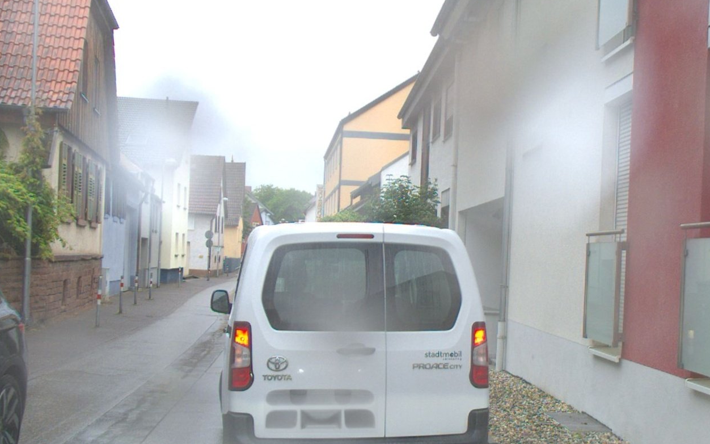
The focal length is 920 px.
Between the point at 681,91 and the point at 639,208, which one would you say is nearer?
the point at 681,91

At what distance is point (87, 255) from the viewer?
24.4m

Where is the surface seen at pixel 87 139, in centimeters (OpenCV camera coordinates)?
(-662, -193, 2331)

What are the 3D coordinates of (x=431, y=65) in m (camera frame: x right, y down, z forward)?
(1.92, -3.71, 22.81)

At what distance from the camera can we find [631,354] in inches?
324

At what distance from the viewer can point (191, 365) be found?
556 centimetres

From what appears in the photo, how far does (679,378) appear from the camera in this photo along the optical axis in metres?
7.10

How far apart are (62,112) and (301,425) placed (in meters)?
14.8

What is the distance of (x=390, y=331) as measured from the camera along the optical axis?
5.77m

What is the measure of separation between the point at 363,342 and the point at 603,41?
512 cm

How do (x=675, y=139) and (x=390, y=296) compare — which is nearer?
(x=390, y=296)

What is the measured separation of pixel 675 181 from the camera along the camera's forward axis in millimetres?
7386

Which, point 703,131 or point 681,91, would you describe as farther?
point 681,91

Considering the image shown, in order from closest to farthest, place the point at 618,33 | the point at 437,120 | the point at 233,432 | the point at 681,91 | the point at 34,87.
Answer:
the point at 233,432 < the point at 681,91 < the point at 618,33 < the point at 34,87 < the point at 437,120

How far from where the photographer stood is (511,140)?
13806 mm

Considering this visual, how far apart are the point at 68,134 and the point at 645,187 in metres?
16.1

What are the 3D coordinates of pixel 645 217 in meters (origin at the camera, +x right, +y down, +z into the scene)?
(2.59, -0.04, 8.02)

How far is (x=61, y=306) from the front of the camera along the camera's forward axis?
68.2 feet

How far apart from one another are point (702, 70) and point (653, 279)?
1.79 m

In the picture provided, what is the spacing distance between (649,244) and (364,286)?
3312mm

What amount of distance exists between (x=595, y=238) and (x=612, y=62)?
1.75 meters

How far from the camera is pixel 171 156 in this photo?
53.4m

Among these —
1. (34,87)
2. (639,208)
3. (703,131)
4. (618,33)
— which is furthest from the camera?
(34,87)
